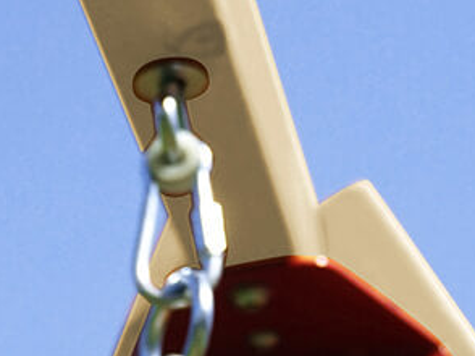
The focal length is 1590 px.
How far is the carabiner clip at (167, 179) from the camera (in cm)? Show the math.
Edges: (180, 121), (159, 310)
Real span ≈ 7.6 cm
Apparent span = √((180 − 159)² + (310 − 121)²) = 190 px
Depth = focal length × real span / apparent span = 1590 × 7.6 / 190 = 63.6 cm
